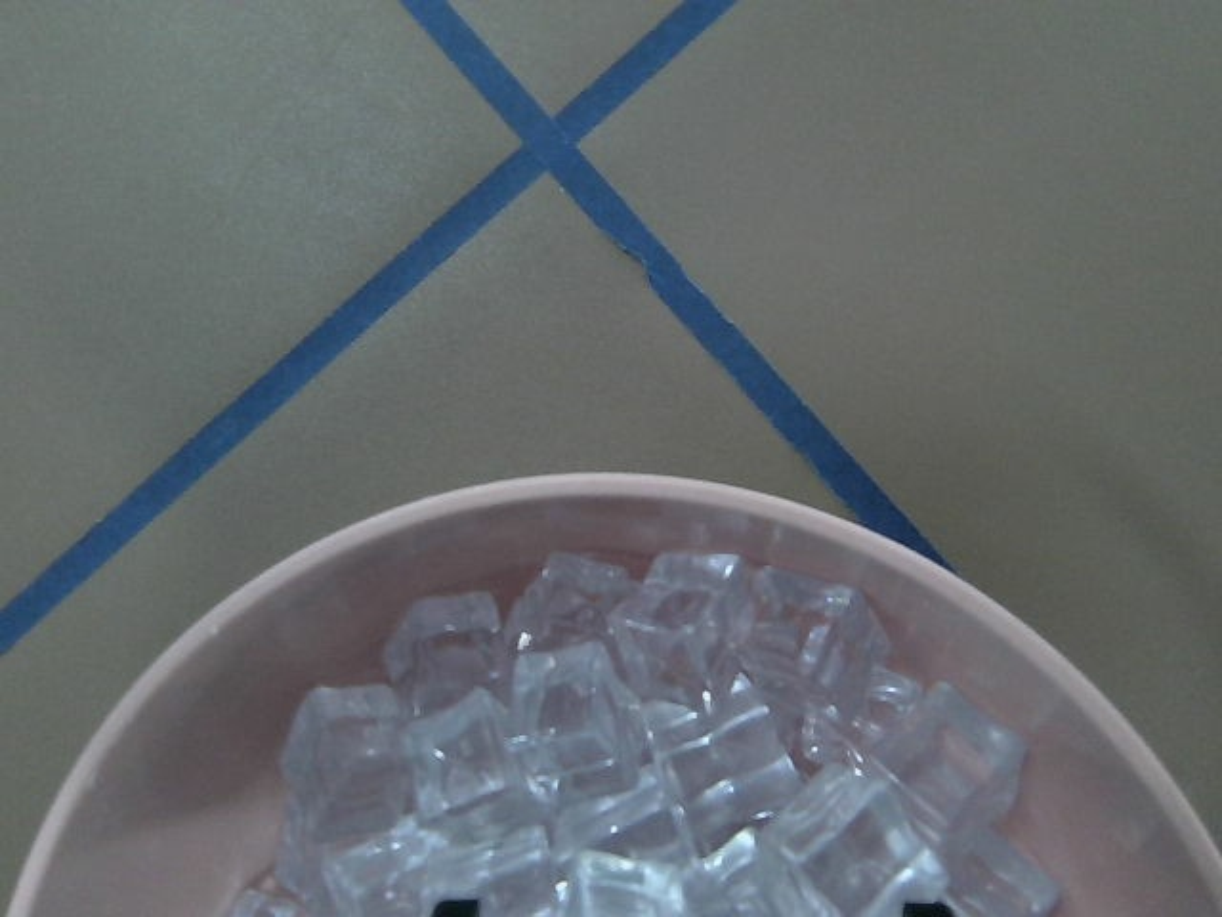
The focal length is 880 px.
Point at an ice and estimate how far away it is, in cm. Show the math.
Position in the image: (447, 650)
Edges: (387, 666), (500, 634)
Span in the image = sqrt((500 - 387)^2 + (666 - 634)^2) = 117 px
Actual span: about 2.6 cm
Depth = focal length * actual span / span in the image = 880 * 2.6 / 117 = 19.6 cm
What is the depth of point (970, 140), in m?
0.231
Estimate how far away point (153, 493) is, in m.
0.248
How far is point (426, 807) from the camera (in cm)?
18.0
